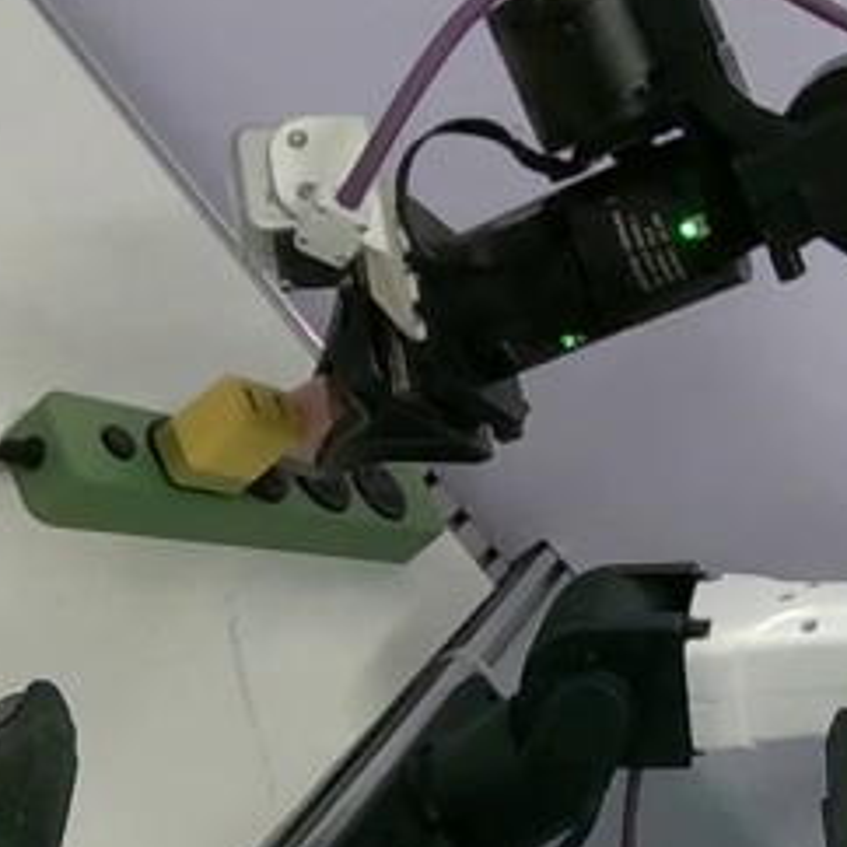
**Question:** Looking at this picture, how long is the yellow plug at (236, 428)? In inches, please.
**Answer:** 2.2 in

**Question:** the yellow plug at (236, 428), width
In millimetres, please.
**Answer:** 38 mm

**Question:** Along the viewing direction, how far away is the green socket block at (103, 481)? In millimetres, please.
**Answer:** 526 mm

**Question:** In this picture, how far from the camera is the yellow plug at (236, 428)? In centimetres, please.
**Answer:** 54.0 cm

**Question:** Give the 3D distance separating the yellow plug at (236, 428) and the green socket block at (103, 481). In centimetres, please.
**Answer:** 5.5 cm

